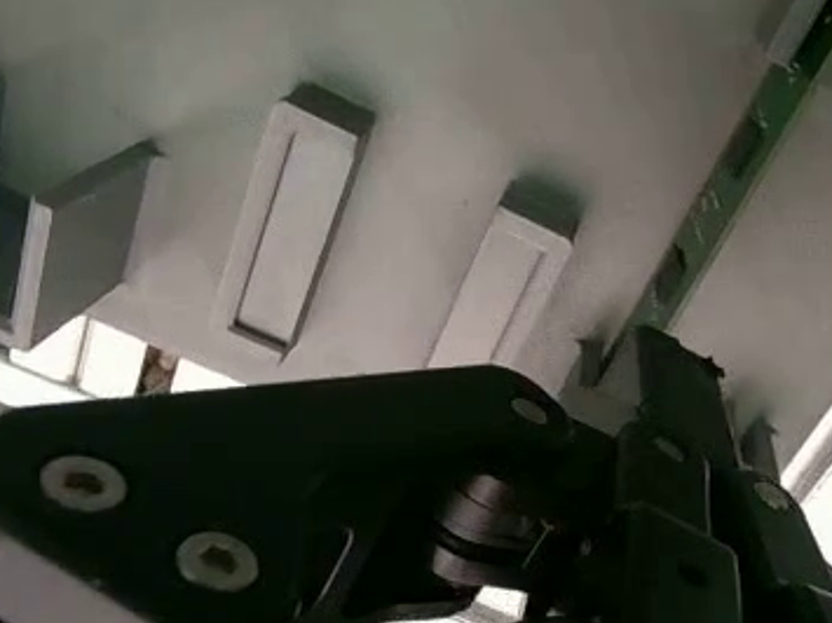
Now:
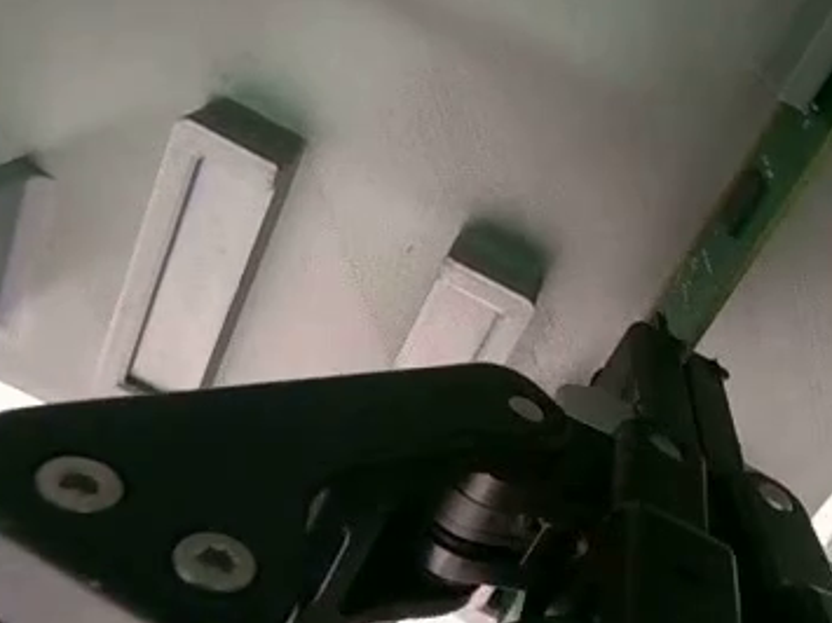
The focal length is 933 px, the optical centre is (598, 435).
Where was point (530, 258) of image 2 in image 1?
[568, 204]
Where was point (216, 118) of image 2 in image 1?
[305, 99]
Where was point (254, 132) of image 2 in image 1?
[336, 110]
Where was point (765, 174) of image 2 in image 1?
[760, 124]
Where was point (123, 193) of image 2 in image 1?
[226, 166]
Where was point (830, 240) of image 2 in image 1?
[818, 176]
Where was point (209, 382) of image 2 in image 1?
[302, 324]
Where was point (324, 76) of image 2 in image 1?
[392, 59]
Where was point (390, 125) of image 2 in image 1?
[447, 98]
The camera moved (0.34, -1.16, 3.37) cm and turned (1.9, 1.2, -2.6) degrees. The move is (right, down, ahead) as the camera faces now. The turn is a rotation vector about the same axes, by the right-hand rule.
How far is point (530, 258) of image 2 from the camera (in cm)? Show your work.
Match in image 1: (568, 204)
Lens distortion: small
With the camera's turn undone = (568, 204) rotated by (-1.9, -1.2, 2.6) degrees = (558, 235)
Parallax in x = 558 − 530 = 28 px
Pixels from centre = 558 − 598 = -40 px
Depth = (focal length × move right − pixels from centre × move ahead) / parallax = (933 × 0.34 − (-40) × 3.37) / 28 = (317.22 − (-134.8)) / 28 = 452.02 / 28 = 16.1 cm
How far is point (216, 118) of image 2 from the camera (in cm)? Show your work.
Match in image 1: (305, 99)
Lens distortion: small
With the camera's turn undone = (305, 99) rotated by (-1.9, -1.2, 2.6) degrees = (302, 118)
Parallax in x = 302 − 216 = 86 px
Pixels from centre = 302 − 598 = -296 px
Depth = (focal length × move right − pixels from centre × move ahead) / parallax = (933 × 0.34 − (-296) × 3.37) / 86 = (317.22 − (-997.52)) / 86 = 1314.74 / 86 = 15.3 cm
